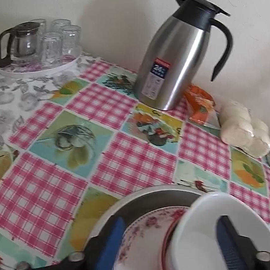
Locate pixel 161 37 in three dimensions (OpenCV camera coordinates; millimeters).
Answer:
(46, -209, 370)

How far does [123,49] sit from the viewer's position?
56.2 centimetres

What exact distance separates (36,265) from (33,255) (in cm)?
1.4

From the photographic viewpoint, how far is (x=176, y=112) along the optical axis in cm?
47.4

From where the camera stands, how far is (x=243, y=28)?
0.411 m

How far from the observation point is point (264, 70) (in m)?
0.451

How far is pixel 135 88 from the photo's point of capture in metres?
0.467

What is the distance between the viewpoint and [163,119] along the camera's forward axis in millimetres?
438

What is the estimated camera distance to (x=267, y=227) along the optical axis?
5.67 inches

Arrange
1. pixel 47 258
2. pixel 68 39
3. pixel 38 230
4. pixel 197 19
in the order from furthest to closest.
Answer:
pixel 68 39 > pixel 197 19 > pixel 38 230 > pixel 47 258

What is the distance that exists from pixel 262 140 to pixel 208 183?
20.0 centimetres

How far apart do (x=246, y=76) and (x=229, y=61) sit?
0.228 feet

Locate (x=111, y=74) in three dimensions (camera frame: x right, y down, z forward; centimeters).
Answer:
(-6.9, -16.8, 51.5)

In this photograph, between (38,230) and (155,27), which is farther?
(155,27)

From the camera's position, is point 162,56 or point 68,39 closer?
point 162,56

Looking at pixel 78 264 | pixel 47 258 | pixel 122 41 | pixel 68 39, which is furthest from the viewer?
pixel 122 41

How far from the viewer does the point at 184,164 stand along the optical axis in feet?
1.157

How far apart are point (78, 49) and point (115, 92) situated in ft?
0.731

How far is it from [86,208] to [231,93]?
515 millimetres

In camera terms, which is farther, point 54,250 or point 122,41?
point 122,41

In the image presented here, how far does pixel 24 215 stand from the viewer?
0.213m

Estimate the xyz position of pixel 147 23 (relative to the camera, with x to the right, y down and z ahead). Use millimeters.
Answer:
(22, -327, 497)

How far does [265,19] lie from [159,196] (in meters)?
0.527
